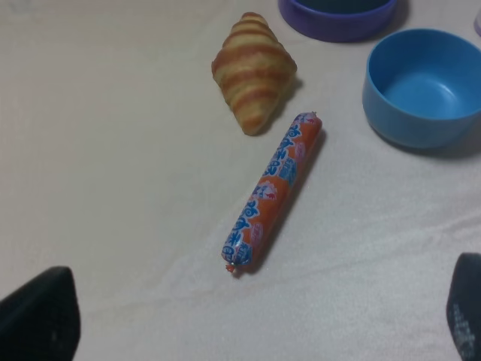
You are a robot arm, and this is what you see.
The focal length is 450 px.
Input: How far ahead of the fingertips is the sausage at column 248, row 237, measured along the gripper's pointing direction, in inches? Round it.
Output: About 8 in
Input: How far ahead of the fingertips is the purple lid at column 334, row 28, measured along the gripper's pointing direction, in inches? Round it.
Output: About 17 in
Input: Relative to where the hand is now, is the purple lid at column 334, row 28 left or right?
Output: Right
